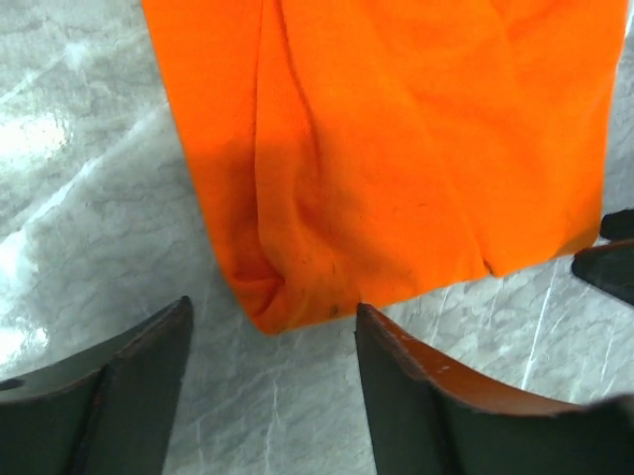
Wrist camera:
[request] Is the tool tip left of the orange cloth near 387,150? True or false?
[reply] true
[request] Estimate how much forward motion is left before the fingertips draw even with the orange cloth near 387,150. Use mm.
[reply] approx. 49 mm
